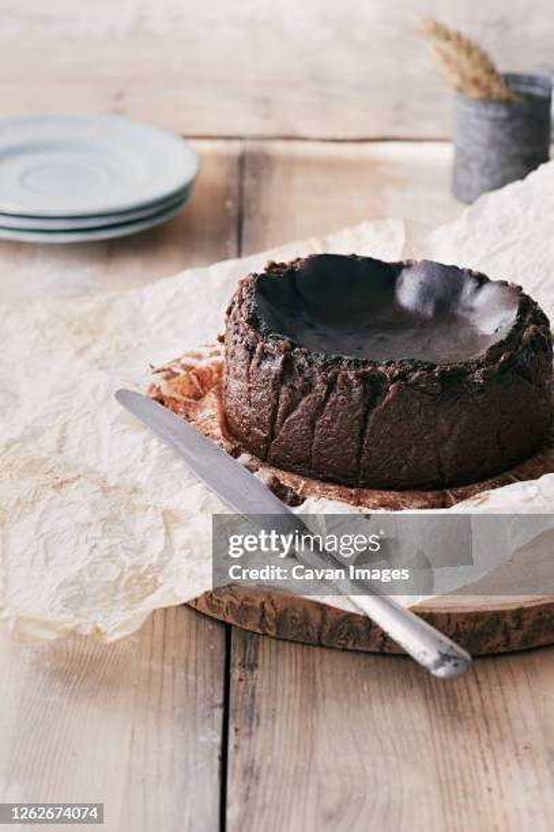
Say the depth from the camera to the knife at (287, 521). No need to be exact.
Approximately 91 cm
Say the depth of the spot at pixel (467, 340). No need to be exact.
Approximately 100 cm
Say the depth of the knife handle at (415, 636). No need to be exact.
Approximately 84 cm
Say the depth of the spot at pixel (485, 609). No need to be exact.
Approximately 89 cm
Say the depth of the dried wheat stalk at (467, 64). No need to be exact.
Approximately 133 cm
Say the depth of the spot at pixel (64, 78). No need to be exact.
Approximately 156 cm
